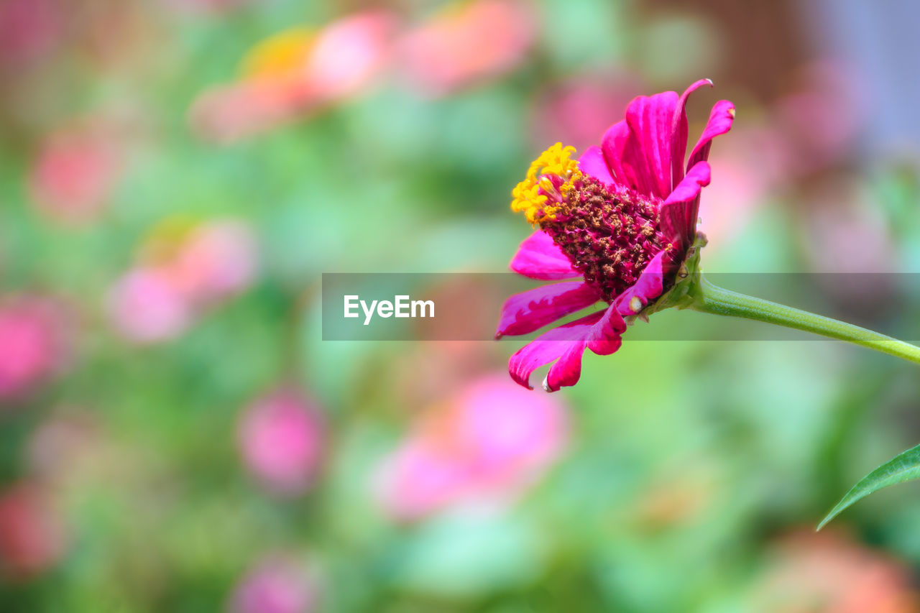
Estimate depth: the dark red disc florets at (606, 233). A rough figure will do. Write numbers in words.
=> Twenty centimetres.
